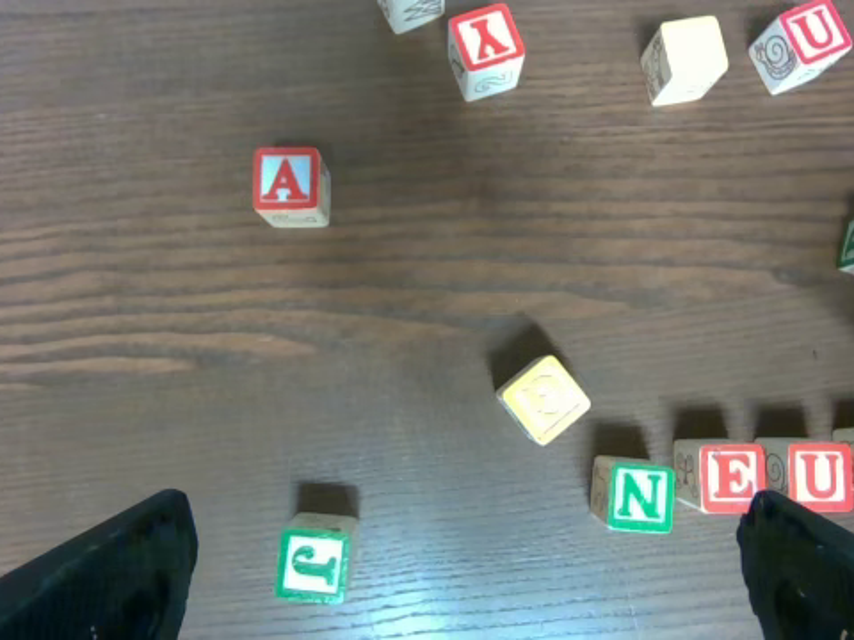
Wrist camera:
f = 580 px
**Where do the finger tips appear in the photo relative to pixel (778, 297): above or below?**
Below.

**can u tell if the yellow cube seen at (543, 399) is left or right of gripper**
Right.

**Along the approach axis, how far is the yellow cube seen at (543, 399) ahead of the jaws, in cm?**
14.8 cm.

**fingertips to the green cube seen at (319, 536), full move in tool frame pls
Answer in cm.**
6.2 cm left, then 12.1 cm down, then 11.2 cm forward.

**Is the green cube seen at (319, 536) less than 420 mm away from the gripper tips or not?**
Yep.

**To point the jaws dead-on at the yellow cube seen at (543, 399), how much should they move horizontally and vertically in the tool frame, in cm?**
3.6 cm right, then 7.4 cm down.

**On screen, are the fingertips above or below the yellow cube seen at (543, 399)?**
Below.

